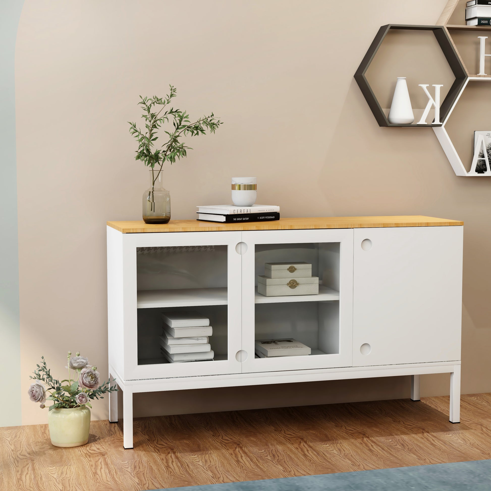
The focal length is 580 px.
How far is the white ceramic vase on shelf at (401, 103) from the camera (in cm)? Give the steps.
Opposite edges: (401, 77), (400, 123)
True span ~ 23.0 cm
Span in the image = sqrt((401 - 400)**2 + (123 - 77)**2) = 46 px
Distance from the camera = focal length * true span / span in the image = 580 * 23.0 / 46 = 290.0 cm
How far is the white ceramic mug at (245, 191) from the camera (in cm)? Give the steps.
Opposite edges: (243, 177), (243, 206)
True span ~ 12.9 cm
Span in the image = 206 - 177 = 29 px
Distance from the camera = focal length * true span / span in the image = 580 * 12.9 / 29 = 258.0 cm
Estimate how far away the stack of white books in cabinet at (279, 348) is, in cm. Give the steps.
Opposite edges: (255, 350), (310, 348)
True span ~ 23.9 cm
Span in the image = sqrt((310 - 255)**2 + (350 - 348)**2) = 55 px
Distance from the camera = focal length * true span / span in the image = 580 * 23.9 / 55 = 252.0 cm
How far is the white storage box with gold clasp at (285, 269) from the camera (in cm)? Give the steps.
Opposite edges: (265, 270), (311, 269)
True span ~ 19.7 cm
Span in the image = sqrt((311 - 265)**2 + (270 - 269)**2) = 46 px
Distance from the camera = focal length * true span / span in the image = 580 * 19.7 / 46 = 248.4 cm
